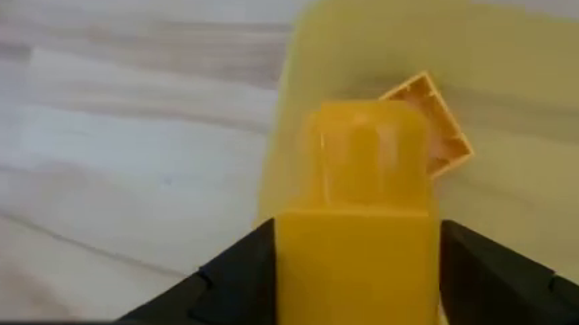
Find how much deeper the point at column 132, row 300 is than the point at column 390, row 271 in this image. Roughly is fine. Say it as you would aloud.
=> Nine centimetres.
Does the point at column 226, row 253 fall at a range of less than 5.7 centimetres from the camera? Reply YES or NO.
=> NO.
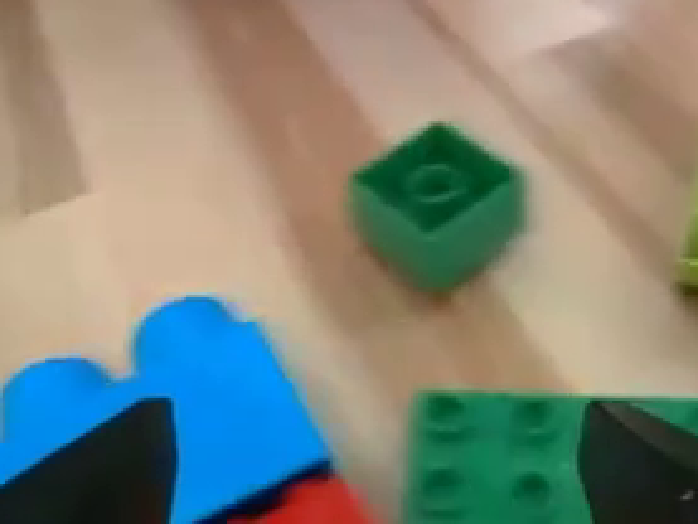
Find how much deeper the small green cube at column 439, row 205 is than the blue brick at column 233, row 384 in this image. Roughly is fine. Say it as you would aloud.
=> Five centimetres.
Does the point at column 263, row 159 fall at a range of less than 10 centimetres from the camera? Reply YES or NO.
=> NO.
